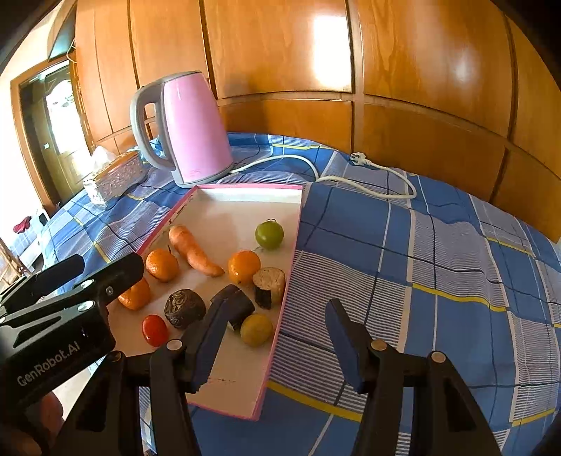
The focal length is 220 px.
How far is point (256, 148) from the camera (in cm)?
52.1
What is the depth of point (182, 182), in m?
0.406
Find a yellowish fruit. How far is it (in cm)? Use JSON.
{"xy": [256, 330], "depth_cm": 16.4}
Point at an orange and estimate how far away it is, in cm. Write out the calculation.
Location: (244, 263)
Endpoints: (243, 250), (244, 284)
Span in the image = sqrt((244 - 243)^2 + (284 - 250)^2) = 34 px
Real span ≈ 3.3 cm
Depth = focal length * real span / span in the image = 220 * 3.3 / 34 = 21.4 cm
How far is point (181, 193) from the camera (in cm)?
40.2
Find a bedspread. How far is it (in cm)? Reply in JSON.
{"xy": [443, 271], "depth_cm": 21.2}
